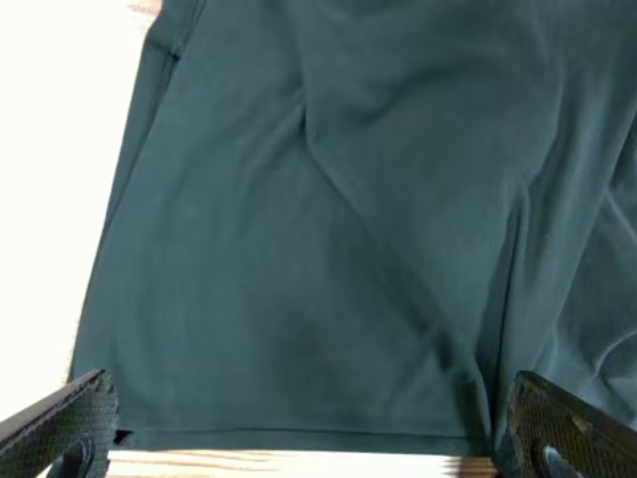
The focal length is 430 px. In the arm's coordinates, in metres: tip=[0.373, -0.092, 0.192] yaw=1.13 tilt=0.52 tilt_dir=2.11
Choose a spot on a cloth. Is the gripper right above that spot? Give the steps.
Cloth: at (402, 230)
Going straight down, the gripper lands at: (222, 279)
Offset right in the image ≈ 0.135 m
Offset up in the image ≈ 0.035 m
Image right, in the arm's axes = (cos(yaw), sin(yaw)) = (cos(1.13), sin(1.13)) = (0.427, 0.904)
Image up, in the arm's axes = (-sin(yaw), cos(yaw)) = (-0.904, 0.427)
Move = offset right × image right + offset up × image up = 0.135 × (0.427, 0.904) + 0.035 × (-0.904, 0.427) = (0.026, 0.137) m
Goal = tip + move = (0.373, -0.092) + (0.026, 0.137) = (0.399, 0.045) m
Distance to move = √(0.026² + 0.137²) = 0.139 m
Lined up (within 0.02 m)? 0.139 ≥ 0.02, so no
